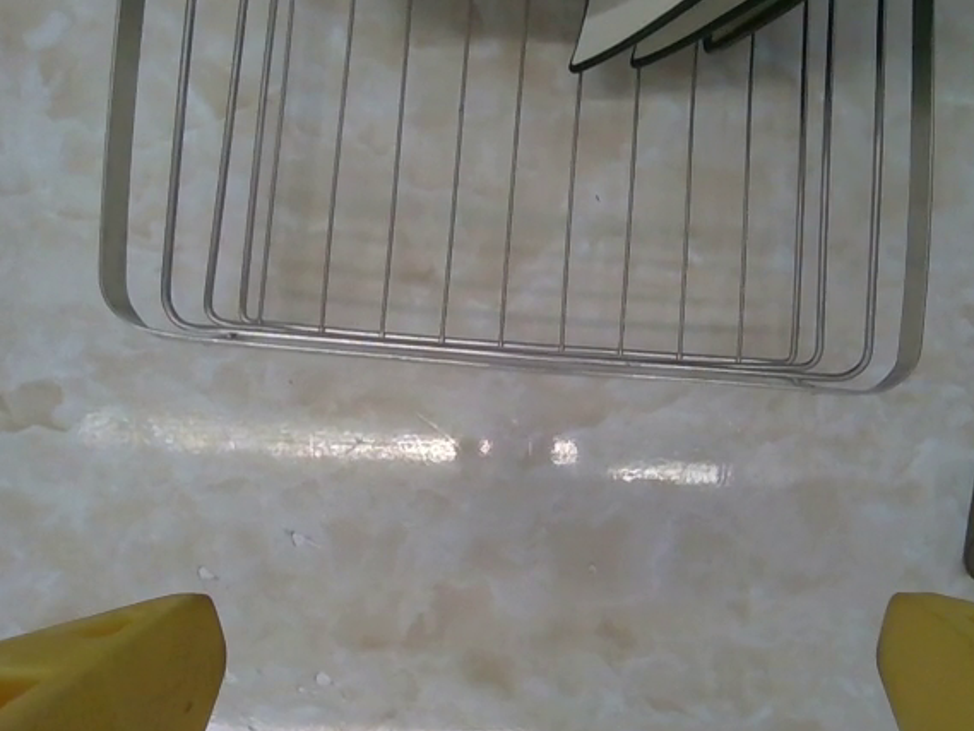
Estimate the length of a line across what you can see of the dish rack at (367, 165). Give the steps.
Physical size ≈ 32.1 cm
Edges: (105, 173), (930, 173)
Apparent size = 930 - 105 = 825 px
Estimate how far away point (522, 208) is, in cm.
36.5
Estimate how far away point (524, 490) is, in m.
0.356
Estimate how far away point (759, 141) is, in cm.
37.2
